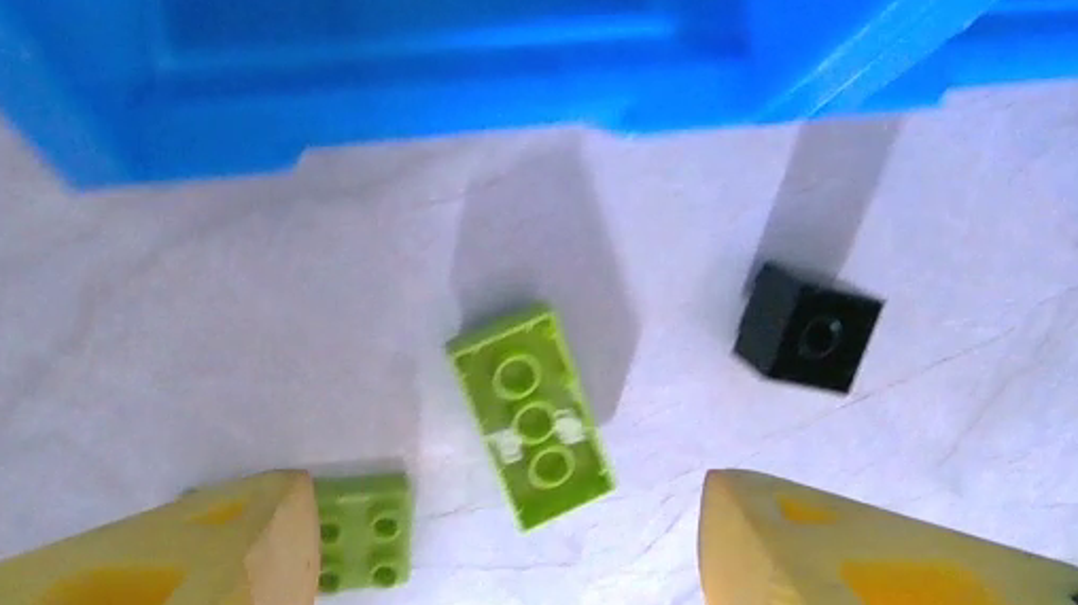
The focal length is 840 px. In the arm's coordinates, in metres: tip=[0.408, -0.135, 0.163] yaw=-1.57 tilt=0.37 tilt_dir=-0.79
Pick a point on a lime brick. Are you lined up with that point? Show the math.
Lime brick: pixel (531, 419)
Going straight down, the gripper lands at: (367, 231)
Error right in the picture: about 0.043 m
Error up in the picture: about -0.056 m
Picture right, in the arm's axes = (cos(yaw), sin(yaw)) = (cos(-1.57), sin(-1.57)) = (0.001, -1.000)
Picture up, in the arm's axes = (-sin(yaw), cos(yaw)) = (1.000, 0.001)
Move = error right * picture right + error up * picture up = 0.043 * (0.001, -1.000) + (-0.056) * (1.000, 0.001) = (-0.056, -0.043) m
Target = tip + move = (0.408, -0.135) + (-0.056, -0.043) = (0.352, -0.178) m
Distance to move = sqrt((-0.056)^2 + (-0.043)^2) = 0.071 m
Lined up (within 0.02 m)? 0.071 >= 0.02, so no
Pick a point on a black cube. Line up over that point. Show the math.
Black cube: pixel (809, 327)
Going straight down, the gripper lands at: (367, 231)
Error right in the picture: about 0.124 m
Error up in the picture: about -0.032 m
Picture right, in the arm's axes = (cos(yaw), sin(yaw)) = (cos(-1.57), sin(-1.57)) = (0.001, -1.000)
Picture up, in the arm's axes = (-sin(yaw), cos(yaw)) = (1.000, 0.001)
Move = error right * picture right + error up * picture up = 0.124 * (0.001, -1.000) + (-0.032) * (1.000, 0.001) = (-0.032, -0.124) m
Target = tip + move = (0.408, -0.135) + (-0.032, -0.124) = (0.376, -0.259) m
Distance to move = sqrt((-0.032)^2 + (-0.124)^2) = 0.128 m
Lined up to begin with (within 0.02 m)? 0.128 >= 0.02, so no
